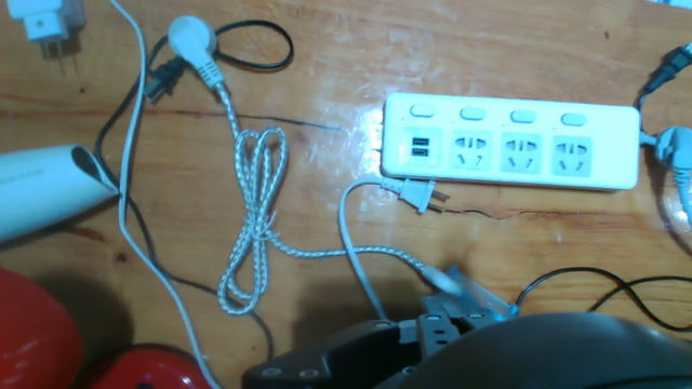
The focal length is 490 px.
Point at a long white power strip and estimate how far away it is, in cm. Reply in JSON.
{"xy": [483, 139], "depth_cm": 41.3}
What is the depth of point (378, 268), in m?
0.443
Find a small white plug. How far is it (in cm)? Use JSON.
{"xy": [190, 31], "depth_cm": 39.6}
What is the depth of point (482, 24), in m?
0.447
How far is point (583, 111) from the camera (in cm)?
41.3
